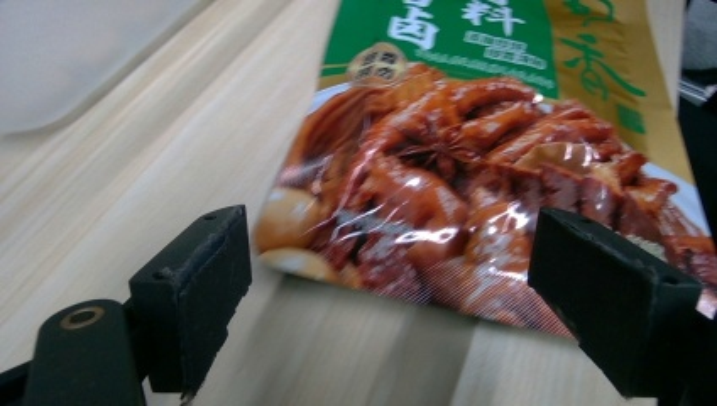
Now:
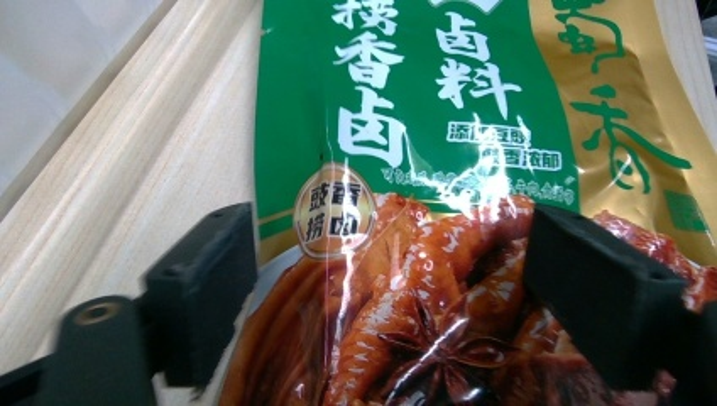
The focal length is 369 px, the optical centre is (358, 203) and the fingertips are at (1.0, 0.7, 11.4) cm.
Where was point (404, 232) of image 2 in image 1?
[424, 84]
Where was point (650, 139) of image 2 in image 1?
[617, 73]
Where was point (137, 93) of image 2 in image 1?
out of view
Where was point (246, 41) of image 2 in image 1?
out of view
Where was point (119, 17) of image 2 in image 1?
out of view
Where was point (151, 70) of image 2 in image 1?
out of view
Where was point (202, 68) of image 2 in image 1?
out of view
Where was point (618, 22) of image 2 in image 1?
[612, 1]
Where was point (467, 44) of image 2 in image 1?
out of view
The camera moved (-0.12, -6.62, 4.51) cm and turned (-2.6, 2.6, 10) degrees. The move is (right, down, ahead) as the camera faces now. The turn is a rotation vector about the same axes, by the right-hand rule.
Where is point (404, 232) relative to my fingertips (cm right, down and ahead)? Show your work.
Same point in image 1: (424, 84)
Lens distortion: small
Corrected for the turn = (424, 84) rotated by (2.6, -2.6, -10) degrees = (385, 58)
Disparity in y = 58 - 232 = -174 px
Pixels from centre = 58 - 203 = -145 px
Depth = (focal length * move down - pixels from centre * move ahead) / disparity = (369 * (-6.62) - (-145) * 4.51) / (-174) = (-2442.78 - (-653.95)) / (-174) = -1788.83 / (-174) = 10.3 cm
Right of the camera = (x - centre x) * depth / focal length = (404 - 358) * 10.3 / 369 = 1.3 cm
Down from the camera = (y - centre y) * depth / focal length = (232 - 203) * 10.3 / 369 = 0.8 cm
From the fingertips = (right, down, depth) - fingertips = (1.3, 0.8, 10.3) - (1.0, 0.7, 11.4) = (0.3, 0.1, -1.1) cm
Between the fingers? yes
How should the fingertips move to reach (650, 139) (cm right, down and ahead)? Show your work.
Same point in image 1: (617, 73)
Lens distortion: small
Corrected for the turn = (617, 73) rotated by (2.6, -2.6, -10) degrees = (570, 16)
Disparity in y = 16 - 139 = -123 px
Pixels from centre = 16 - 203 = -187 px
Depth = (focal length * move down - pixels from centre * move ahead) / disparity = (369 * (-6.62) - (-187) * 4.51) / (-123) = (-2442.78 - (-843.37)) / (-123) = -1599.41 / (-123) = 13.0 cm
Right of the camera = (x - centre x) * depth / focal length = (650 - 358) * 13.0 / 369 = 10.3 cm
Down from the camera = (y - centre y) * depth / focal length = (139 - 203) * 13.0 / 369 = -2.3 cm
From the fingertips = (right, down, depth) - fingertips = (10.3, -2.3, 13.0) - (1.0, 0.7, 11.4) = (9.3, -3.0, 1.6) cm
Between the fingers? no
